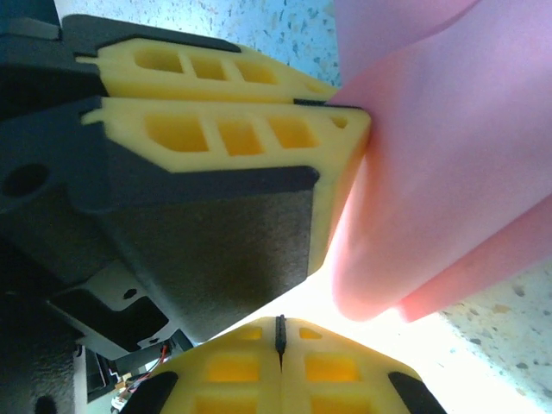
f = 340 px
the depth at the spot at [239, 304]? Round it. 8 centimeters
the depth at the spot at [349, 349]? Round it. 7 centimeters
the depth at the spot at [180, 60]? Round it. 7 centimeters
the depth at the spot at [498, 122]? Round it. 6 centimeters
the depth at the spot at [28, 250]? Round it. 5 centimeters
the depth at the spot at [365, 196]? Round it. 8 centimeters
